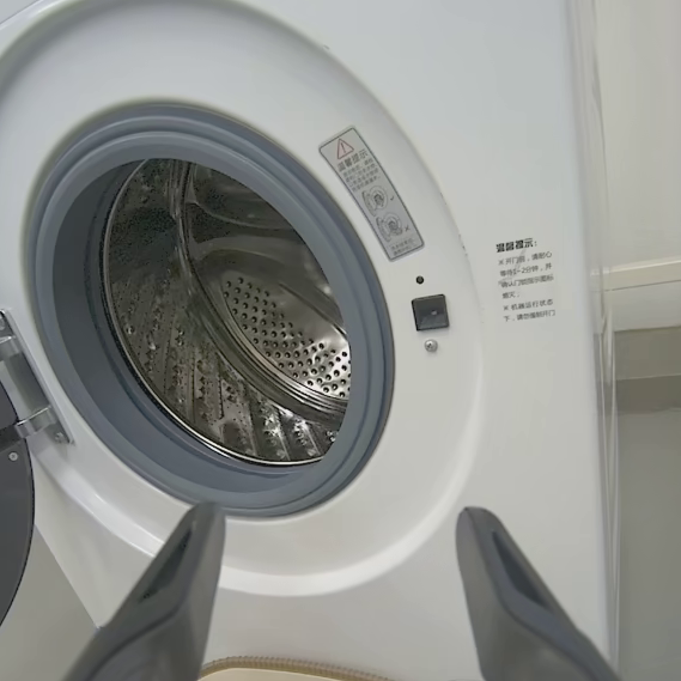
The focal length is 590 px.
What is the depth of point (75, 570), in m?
0.66
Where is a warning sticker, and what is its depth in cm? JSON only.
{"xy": [371, 194], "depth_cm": 34.6}
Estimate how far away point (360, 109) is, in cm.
32.3
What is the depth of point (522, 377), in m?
0.35
